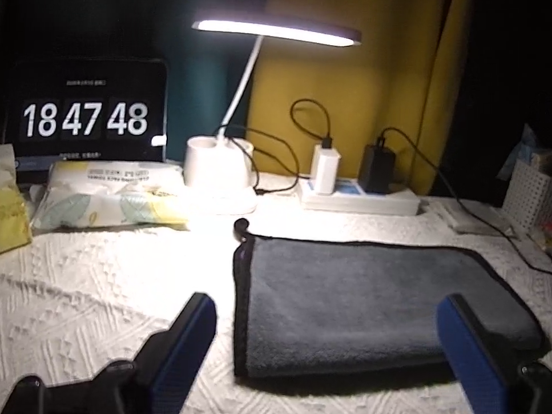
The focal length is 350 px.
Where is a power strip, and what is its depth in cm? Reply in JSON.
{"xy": [349, 199], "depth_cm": 50.5}
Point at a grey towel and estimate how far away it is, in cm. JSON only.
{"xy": [318, 307], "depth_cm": 30.2}
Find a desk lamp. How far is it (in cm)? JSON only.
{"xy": [216, 168], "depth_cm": 44.7}
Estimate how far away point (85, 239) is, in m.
0.311
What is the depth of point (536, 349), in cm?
29.3
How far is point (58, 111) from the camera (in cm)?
36.1
